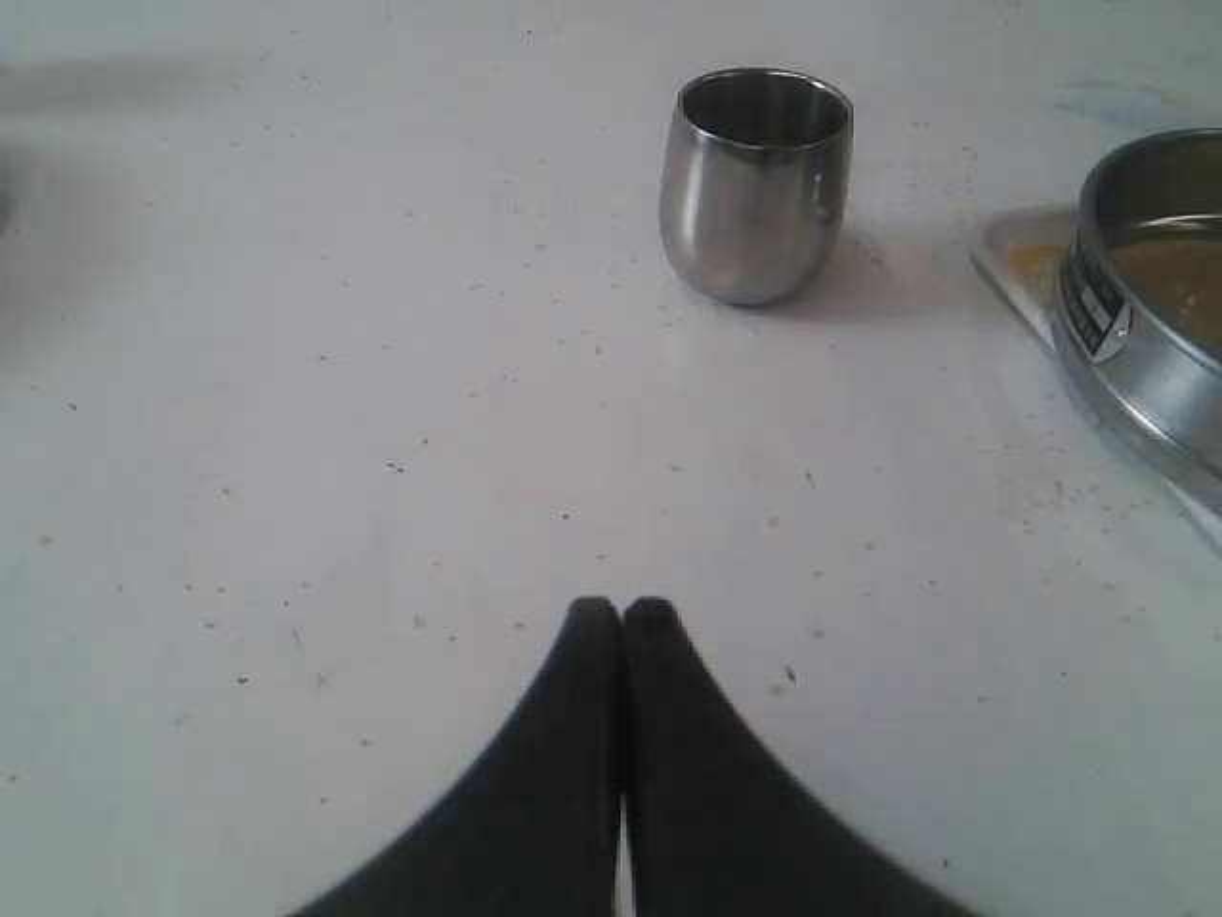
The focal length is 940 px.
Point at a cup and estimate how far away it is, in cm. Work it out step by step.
Position in the image: (755, 186)
Edge pixels: (740, 306), (767, 69)
Apparent span = √((767 − 740)² + (306 − 69)²) = 239 px
Actual span ≈ 9.9 cm
Depth = focal length × actual span ÷ apparent span = 940 × 9.9 ÷ 239 = 38.9 cm
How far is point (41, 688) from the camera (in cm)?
26.9
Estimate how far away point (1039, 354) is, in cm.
38.2
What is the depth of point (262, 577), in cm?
29.7
